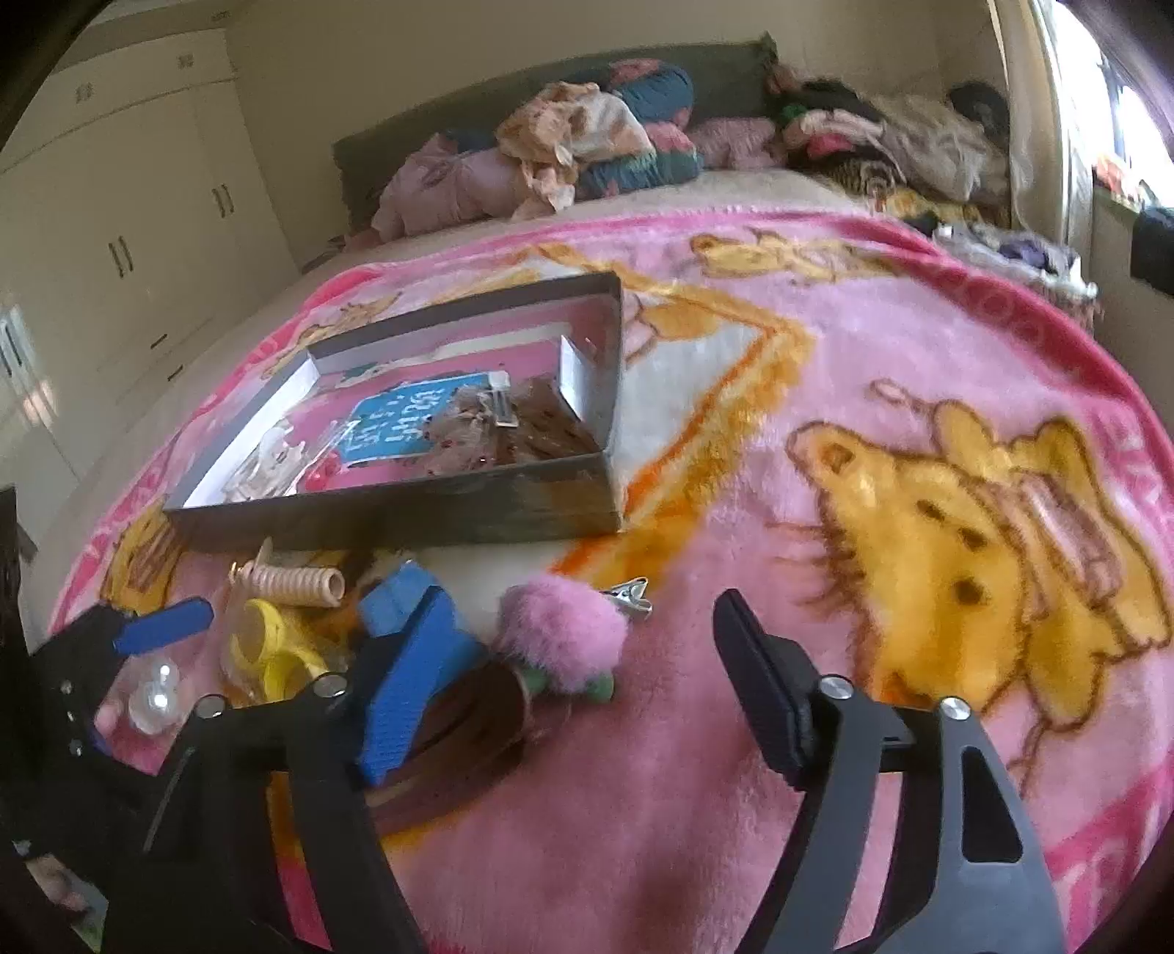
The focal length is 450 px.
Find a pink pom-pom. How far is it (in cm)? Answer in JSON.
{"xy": [564, 627], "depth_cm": 11.6}
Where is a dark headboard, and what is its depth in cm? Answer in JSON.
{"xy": [365, 164], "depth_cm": 167.4}
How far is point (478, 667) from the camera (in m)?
0.12
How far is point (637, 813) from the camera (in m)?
0.10
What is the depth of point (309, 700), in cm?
6.6
